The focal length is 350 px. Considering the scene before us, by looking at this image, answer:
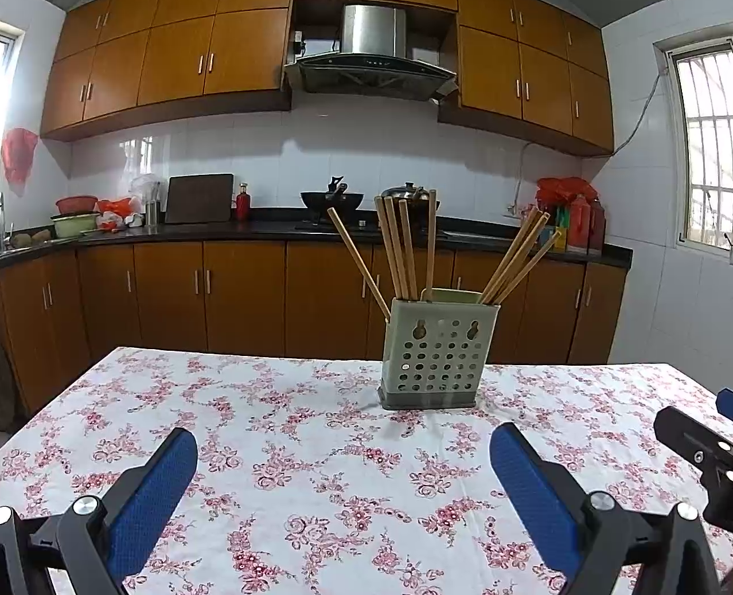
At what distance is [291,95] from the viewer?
1742 mm

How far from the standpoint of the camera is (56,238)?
154.7cm

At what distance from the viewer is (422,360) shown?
1.358 ft

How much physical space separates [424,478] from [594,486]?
19.1cm

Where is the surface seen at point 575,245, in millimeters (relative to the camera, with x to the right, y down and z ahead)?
(1253, -333, 1845)

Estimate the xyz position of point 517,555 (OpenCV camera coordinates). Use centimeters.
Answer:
(12.4, 19.9, 20.6)

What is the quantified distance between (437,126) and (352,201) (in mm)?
832

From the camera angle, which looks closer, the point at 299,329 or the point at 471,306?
the point at 471,306

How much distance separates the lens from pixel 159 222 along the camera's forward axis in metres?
1.843

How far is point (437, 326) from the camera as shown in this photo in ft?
1.318

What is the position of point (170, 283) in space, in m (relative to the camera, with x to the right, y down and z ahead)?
(-0.899, -0.080, 1.452)

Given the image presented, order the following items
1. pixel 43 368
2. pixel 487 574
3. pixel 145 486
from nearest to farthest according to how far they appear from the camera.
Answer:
pixel 145 486
pixel 487 574
pixel 43 368

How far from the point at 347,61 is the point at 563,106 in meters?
1.257

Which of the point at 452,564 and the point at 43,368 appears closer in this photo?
the point at 452,564

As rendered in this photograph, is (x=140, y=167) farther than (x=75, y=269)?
Yes

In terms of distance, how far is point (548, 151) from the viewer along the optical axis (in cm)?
204.9

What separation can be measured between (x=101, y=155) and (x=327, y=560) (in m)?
2.599

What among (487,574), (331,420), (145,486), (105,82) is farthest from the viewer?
(105,82)

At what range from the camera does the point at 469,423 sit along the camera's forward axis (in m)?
0.400

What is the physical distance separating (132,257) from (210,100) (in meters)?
0.906

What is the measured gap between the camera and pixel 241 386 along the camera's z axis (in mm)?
439

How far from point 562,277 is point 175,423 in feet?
5.987

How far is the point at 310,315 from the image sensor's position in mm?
1568
